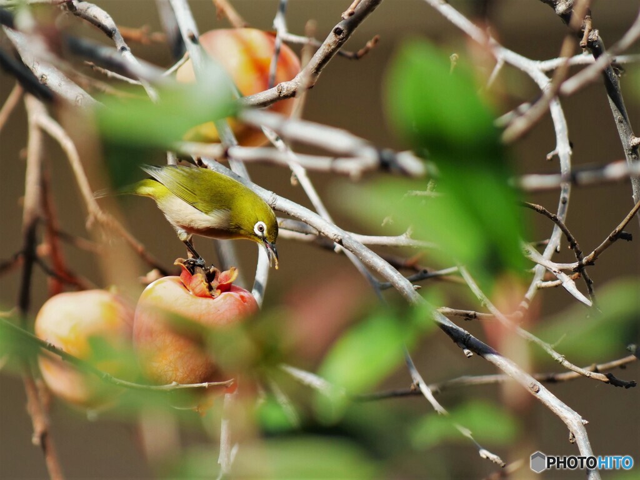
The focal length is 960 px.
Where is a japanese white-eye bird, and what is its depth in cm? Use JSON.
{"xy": [209, 206], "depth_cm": 65.5}
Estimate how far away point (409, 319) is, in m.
0.273
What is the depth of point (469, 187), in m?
0.252
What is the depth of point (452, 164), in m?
0.251
